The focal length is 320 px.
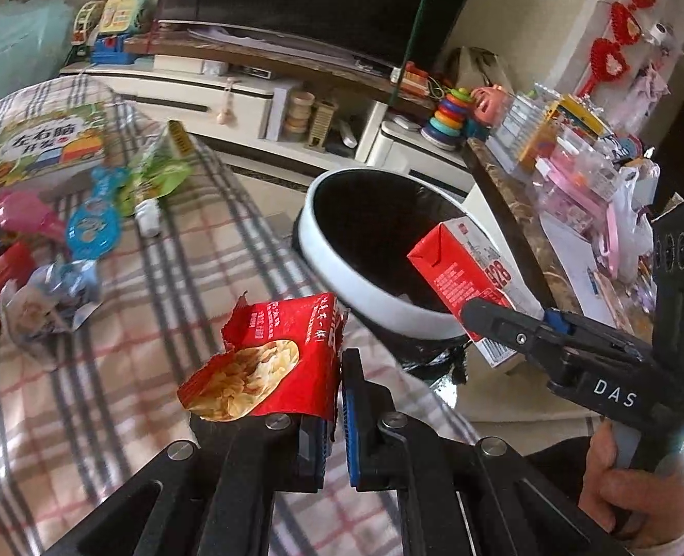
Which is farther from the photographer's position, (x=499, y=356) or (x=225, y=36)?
(x=225, y=36)

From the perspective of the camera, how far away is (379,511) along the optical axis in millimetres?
146

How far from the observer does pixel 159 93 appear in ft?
3.155

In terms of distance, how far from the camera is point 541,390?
762mm

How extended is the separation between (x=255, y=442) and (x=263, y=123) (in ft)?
3.952

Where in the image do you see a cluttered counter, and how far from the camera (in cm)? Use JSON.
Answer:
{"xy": [562, 172], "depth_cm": 53.7}

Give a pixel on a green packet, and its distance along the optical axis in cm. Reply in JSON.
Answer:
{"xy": [159, 172], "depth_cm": 23.8}

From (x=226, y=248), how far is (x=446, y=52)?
137.8 cm

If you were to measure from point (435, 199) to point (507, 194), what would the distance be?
0.378 m

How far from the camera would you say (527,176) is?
67.1 cm

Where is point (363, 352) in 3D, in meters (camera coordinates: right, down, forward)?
(0.015, 0.051, 0.216)

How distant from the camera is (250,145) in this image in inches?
44.44

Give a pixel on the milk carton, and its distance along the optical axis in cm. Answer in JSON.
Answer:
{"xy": [464, 281], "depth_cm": 16.2}

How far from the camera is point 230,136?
1.100 m

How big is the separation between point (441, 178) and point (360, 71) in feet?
1.676

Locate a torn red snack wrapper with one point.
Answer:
(273,358)

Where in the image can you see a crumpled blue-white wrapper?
(51, 296)

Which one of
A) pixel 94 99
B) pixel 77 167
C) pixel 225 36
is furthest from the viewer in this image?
pixel 225 36

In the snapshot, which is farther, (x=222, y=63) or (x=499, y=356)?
(x=222, y=63)

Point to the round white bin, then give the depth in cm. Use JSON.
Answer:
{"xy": [355, 296], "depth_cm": 23.2}

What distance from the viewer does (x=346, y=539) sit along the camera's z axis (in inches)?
5.14

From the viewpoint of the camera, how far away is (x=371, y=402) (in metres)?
0.092

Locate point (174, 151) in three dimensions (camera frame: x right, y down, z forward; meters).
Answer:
(-0.165, -0.127, 0.271)
